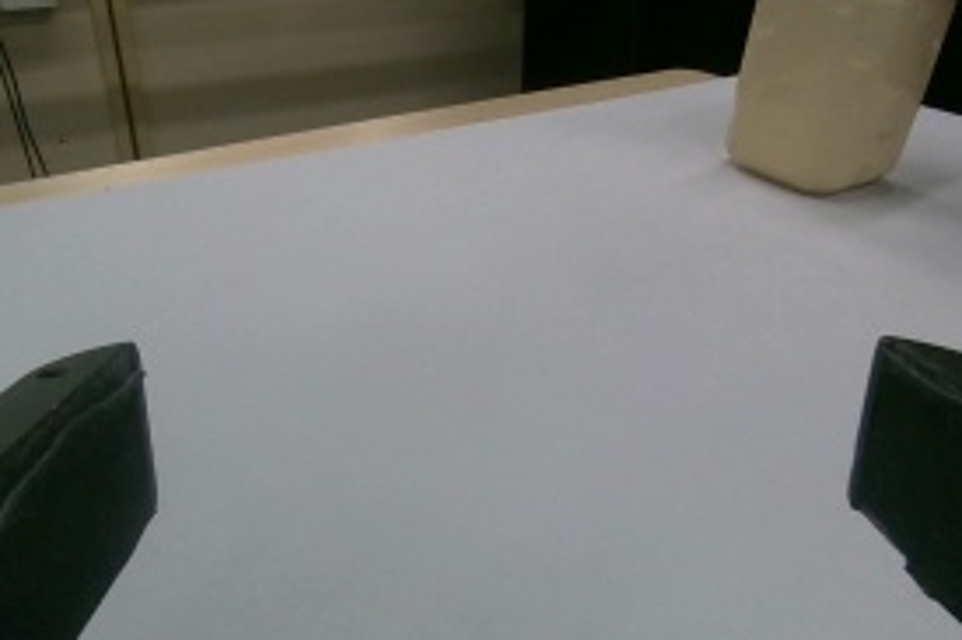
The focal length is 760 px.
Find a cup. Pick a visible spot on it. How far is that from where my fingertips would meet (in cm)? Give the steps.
Where the fingertips would meet: at (492, 372), depth ≈ 11.4 cm
Cup: at (844, 36), depth ≈ 39.1 cm
Ahead = object depth − fingertip depth = 39.1 − 11.4 = 27.7 cm
Right of the fingertips ≈ 20.7 cm
Down from the fingertips ≈ -15.6 cm
Distance = √(ahead² + right² + down²) = √(27.7² + 20.7² + (-15.6)²) = 37.9 cm
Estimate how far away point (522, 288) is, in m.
0.34
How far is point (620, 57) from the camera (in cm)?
156.2
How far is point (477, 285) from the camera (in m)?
0.34
